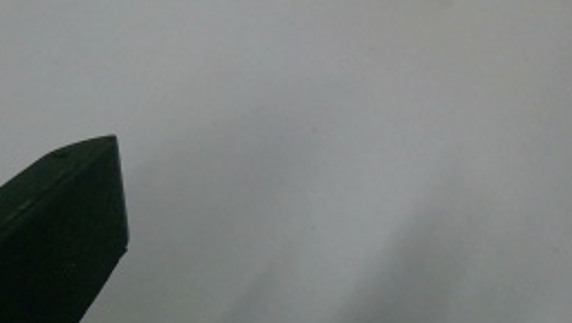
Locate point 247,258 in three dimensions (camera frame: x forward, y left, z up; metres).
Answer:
(0.149, 0.011, -0.029)

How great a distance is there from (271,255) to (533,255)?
0.085 meters

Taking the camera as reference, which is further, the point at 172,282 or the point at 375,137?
the point at 375,137

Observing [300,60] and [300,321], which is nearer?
[300,321]

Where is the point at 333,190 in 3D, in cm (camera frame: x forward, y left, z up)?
(16.3, -1.6, -0.9)

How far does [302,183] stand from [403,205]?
1.38 inches

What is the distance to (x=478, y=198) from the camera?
0.164 m

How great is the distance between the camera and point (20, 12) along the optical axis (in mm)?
200

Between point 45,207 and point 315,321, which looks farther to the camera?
point 315,321

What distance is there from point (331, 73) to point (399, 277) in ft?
0.279

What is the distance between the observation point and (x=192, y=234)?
15.2 cm

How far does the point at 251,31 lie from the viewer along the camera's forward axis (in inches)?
7.94

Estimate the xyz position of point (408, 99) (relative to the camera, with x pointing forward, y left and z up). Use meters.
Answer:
(0.186, -0.049, 0.025)

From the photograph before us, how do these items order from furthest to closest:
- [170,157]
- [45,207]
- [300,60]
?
[300,60] → [170,157] → [45,207]

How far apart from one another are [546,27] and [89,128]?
20.5cm

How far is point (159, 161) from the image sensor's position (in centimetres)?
16.5

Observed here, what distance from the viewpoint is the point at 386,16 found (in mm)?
212

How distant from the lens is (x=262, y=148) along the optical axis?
17.0 centimetres

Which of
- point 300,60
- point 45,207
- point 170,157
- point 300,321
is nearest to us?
point 45,207

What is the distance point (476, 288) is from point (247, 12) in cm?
14.4

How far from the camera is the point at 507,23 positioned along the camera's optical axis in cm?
21.6

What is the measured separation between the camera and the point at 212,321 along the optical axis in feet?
0.456

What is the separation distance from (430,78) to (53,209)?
0.522 ft
